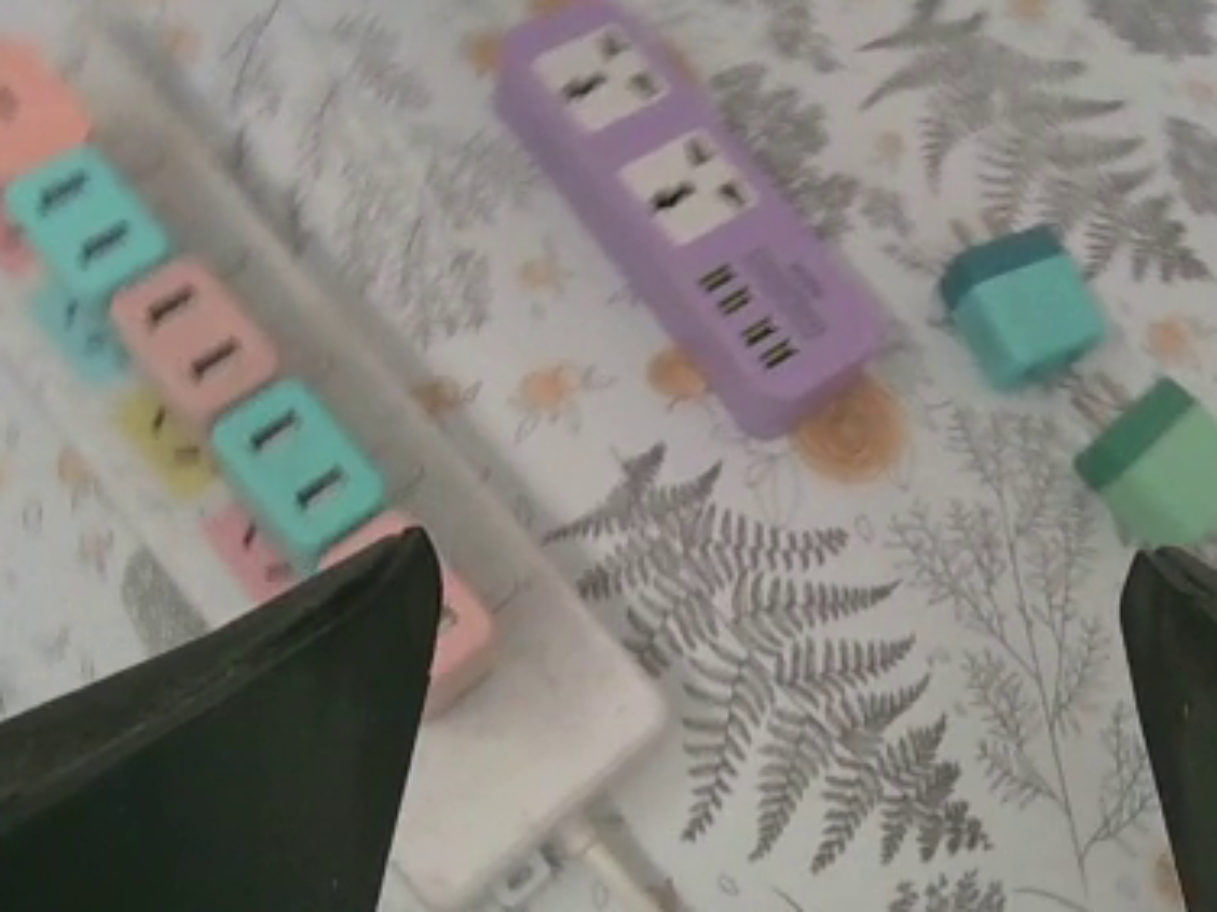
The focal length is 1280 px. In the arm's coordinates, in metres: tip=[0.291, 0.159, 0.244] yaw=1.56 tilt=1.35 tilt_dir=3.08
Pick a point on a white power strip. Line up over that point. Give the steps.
White power strip: pixel (532, 745)
Going straight down, the gripper lands at: (605, 848)
Offset right in the picture ≈ -0.022 m
Offset up in the picture ≈ 0.021 m
Picture right, in the arm's axes = (cos(yaw), sin(yaw)) = (cos(1.56), sin(1.56)) = (0.011, 1.000)
Picture up, in the arm's axes = (-sin(yaw), cos(yaw)) = (-1.000, 0.011)
Move = offset right * picture right + offset up * picture up = -0.022 * (0.011, 1.000) + 0.021 * (-1.000, 0.011) = (-0.021, -0.022) m
Target = tip + move = (0.291, 0.159) + (-0.021, -0.022) = (0.270, 0.137) m
Length of the move = sqrt((-0.021)^2 + (-0.022)^2) = 0.030 m
Lined up to begin with (within 0.02 m)? 0.030 >= 0.02, so no
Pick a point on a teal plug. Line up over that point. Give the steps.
Teal plug: pixel (1021, 302)
Going straight down, the gripper lands at: (605, 848)
Offset right in the picture ≈ 0.122 m
Offset up in the picture ≈ 0.175 m
Picture right, in the arm's axes = (cos(yaw), sin(yaw)) = (cos(1.56), sin(1.56)) = (0.011, 1.000)
Picture up, in the arm's axes = (-sin(yaw), cos(yaw)) = (-1.000, 0.011)
Move = offset right * picture right + offset up * picture up = 0.122 * (0.011, 1.000) + 0.175 * (-1.000, 0.011) = (-0.174, 0.124) m
Target = tip + move = (0.291, 0.159) + (-0.174, 0.124) = (0.117, 0.283) m
Length of the move = sqrt((-0.174)^2 + 0.124^2) = 0.214 m
Lined up to begin with (within 0.02 m)? 0.214 >= 0.02, so no
